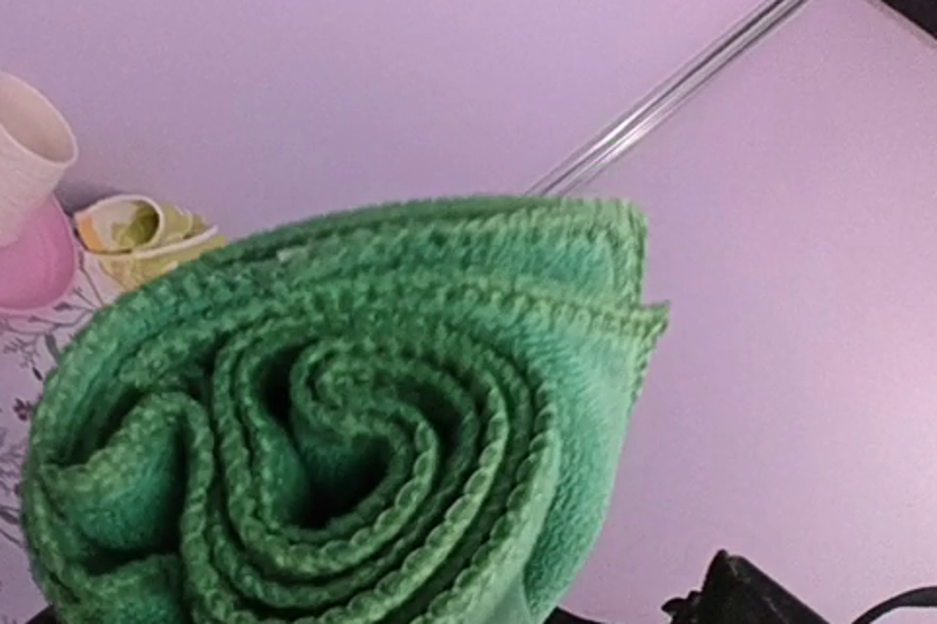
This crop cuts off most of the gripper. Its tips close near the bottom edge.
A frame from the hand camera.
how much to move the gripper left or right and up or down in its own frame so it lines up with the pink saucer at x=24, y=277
Move the gripper 29.0 cm left and 9.9 cm down.
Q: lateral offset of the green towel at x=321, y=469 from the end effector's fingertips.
About 1.2 cm left, I think.
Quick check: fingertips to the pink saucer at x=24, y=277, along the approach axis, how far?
I'd say 31.0 cm.
